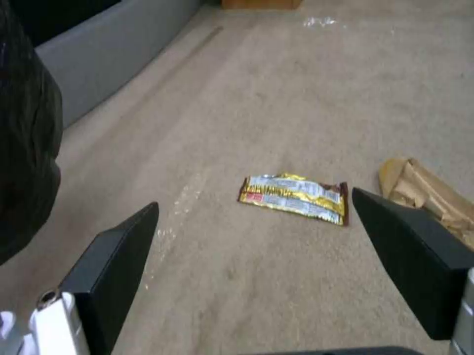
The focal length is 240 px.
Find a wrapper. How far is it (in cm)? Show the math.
Location: (295, 197)
Edges: (244, 181), (348, 205)
Size in the image = sqrt((348 - 244)**2 + (205 - 181)**2) = 107 px
Physical size ~ 20.1 cm
Distance from the camera = focal length * physical size / size in the image = 240 * 20.1 / 107 = 45.1 cm
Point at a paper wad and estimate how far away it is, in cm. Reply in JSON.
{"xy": [429, 192], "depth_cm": 37.6}
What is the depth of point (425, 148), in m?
0.507
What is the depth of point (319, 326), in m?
0.332
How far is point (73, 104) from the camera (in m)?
0.738
